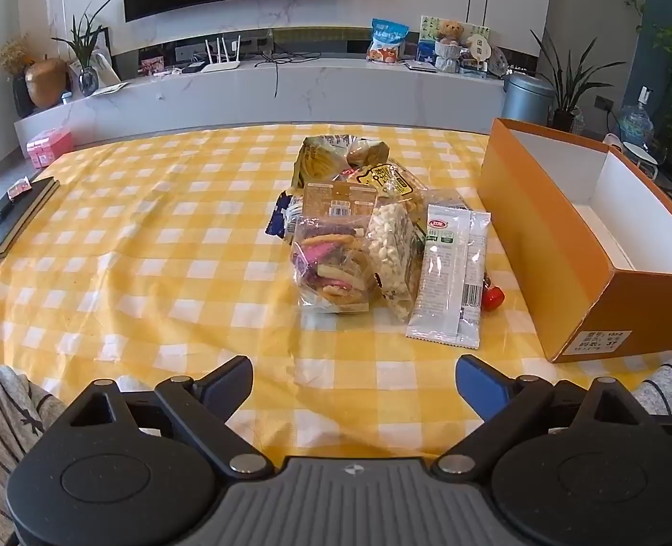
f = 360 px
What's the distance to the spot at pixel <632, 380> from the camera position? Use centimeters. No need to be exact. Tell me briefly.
24 centimetres from the camera.
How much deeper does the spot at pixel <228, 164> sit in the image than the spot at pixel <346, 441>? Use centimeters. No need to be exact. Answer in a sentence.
My estimate is 29 centimetres.
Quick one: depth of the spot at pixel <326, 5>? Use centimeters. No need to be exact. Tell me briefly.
About 145 centimetres from the camera.
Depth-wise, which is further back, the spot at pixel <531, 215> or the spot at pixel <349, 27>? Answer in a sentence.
The more distant is the spot at pixel <349, 27>.
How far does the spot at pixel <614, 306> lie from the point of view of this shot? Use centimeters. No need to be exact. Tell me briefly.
21 centimetres or so.
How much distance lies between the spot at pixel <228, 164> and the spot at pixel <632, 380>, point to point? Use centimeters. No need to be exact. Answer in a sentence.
It's about 59 centimetres.
